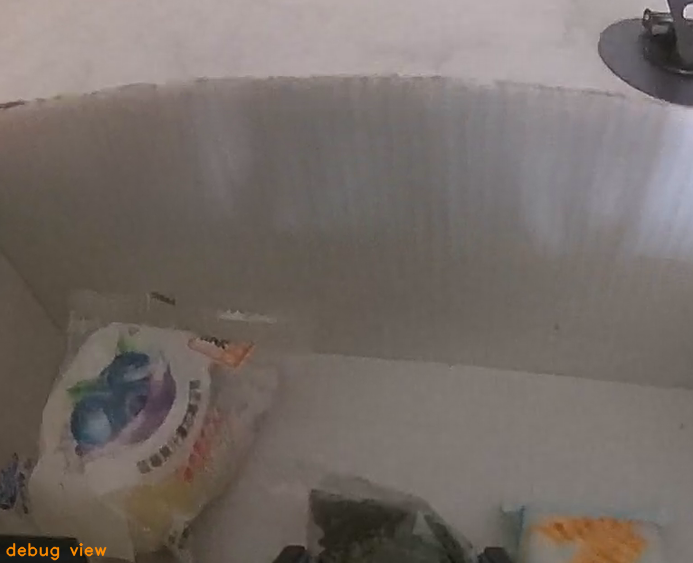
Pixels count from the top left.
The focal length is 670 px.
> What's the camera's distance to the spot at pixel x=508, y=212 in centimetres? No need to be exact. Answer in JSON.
{"estimate_cm": 16}
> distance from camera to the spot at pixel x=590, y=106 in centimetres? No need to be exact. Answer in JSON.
{"estimate_cm": 13}
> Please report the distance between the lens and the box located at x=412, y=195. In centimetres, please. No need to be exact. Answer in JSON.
{"estimate_cm": 16}
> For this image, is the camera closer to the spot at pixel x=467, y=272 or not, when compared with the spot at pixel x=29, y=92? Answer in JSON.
{"estimate": true}
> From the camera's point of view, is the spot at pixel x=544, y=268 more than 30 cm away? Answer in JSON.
{"estimate": false}
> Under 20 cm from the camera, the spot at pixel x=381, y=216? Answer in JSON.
{"estimate": true}
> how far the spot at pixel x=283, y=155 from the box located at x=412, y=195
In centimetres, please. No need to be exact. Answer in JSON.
{"estimate_cm": 3}
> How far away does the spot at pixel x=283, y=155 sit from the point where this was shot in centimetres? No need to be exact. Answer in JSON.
{"estimate_cm": 16}
